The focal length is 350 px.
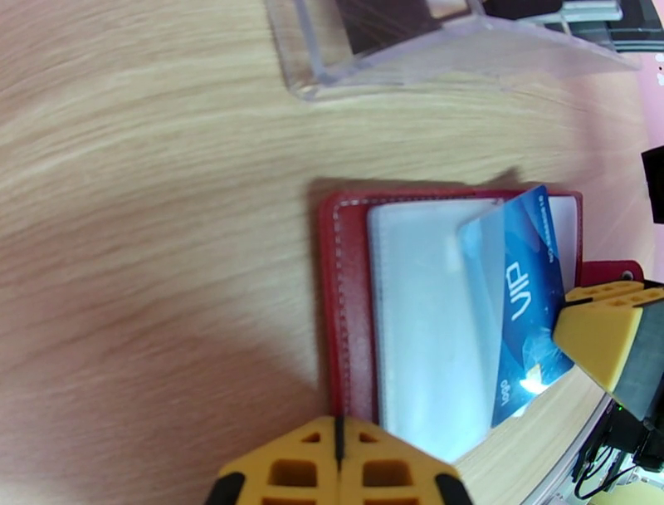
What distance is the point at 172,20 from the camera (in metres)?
0.060

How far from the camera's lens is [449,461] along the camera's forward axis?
10.7 centimetres

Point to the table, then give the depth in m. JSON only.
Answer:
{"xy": [124, 208], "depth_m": 0.063}

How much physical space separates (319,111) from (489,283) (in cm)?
7.2

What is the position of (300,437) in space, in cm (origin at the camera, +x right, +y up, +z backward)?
(-0.8, -4.3, -7.7)

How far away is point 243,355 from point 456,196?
7.4cm

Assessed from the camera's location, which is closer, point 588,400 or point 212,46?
point 212,46

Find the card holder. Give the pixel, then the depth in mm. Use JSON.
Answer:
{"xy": [351, 291], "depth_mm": 85}

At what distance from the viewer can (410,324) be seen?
90 millimetres

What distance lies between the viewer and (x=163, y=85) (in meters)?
0.063

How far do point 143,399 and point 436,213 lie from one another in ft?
0.290

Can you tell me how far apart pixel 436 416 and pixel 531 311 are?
0.179 ft

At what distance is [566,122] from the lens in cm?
15.1

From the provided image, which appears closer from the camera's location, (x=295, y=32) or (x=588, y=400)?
(x=295, y=32)

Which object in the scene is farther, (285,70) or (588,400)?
(588,400)

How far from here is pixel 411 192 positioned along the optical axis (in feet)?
0.307

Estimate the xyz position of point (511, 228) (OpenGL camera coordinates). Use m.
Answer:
(0.060, 0.010, -0.107)

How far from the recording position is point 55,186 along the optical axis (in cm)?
5.4

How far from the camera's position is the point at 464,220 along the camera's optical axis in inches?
3.77
